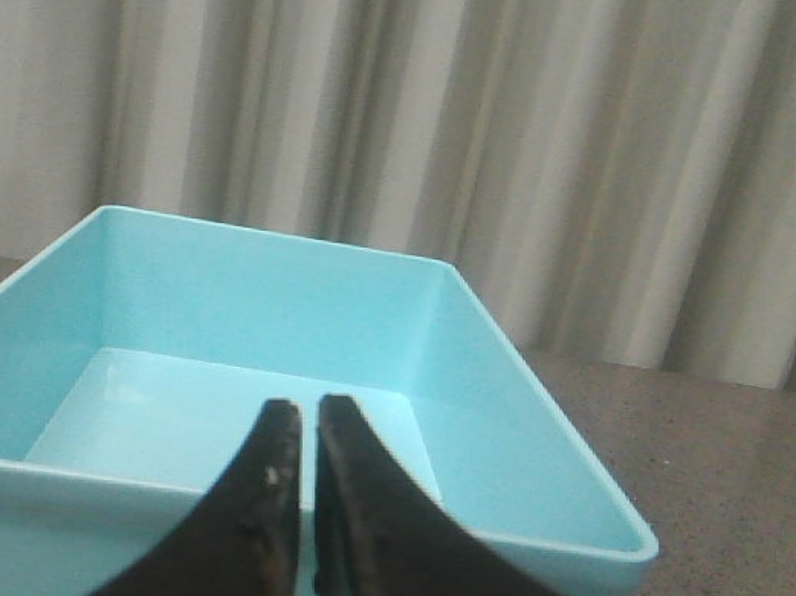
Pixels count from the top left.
For the blue box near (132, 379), what's the left/right correction for the gripper? Report lengths in inches.
left by 4.2
if the hand moves 18 in straight ahead, does it still fall short of the blue box
Reply YES or NO.
NO.
